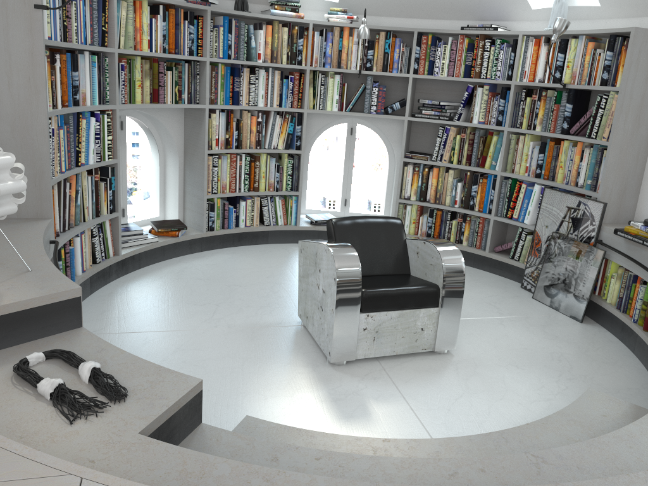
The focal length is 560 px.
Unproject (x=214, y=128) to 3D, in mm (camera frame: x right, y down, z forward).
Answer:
(-934, -839, 4800)

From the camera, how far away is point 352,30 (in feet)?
16.7

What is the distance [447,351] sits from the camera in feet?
11.3

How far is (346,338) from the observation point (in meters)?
3.13

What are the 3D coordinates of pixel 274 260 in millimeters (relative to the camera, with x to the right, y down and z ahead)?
(-434, 299, 4906)

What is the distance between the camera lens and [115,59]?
151 inches

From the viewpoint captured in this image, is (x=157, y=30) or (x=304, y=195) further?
(x=304, y=195)

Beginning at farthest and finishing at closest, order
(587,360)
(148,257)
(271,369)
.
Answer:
(148,257)
(587,360)
(271,369)

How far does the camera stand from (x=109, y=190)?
13.2 feet

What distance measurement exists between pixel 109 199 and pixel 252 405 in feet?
6.72

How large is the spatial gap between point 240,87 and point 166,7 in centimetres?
91

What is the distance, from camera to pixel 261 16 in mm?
4764

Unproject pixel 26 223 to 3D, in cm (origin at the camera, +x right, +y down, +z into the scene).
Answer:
(-162, -2, 304)

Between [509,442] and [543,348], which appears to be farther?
[543,348]

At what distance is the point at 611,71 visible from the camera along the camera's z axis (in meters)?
3.97

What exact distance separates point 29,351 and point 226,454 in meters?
0.84

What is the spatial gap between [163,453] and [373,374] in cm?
172

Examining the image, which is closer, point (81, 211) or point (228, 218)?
point (81, 211)

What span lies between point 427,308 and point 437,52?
2.62m

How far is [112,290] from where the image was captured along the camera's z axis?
4.00 m

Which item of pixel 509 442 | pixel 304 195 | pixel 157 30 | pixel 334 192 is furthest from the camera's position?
pixel 334 192

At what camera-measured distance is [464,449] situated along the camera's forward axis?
7.39 ft

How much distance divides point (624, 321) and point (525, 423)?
1466 mm
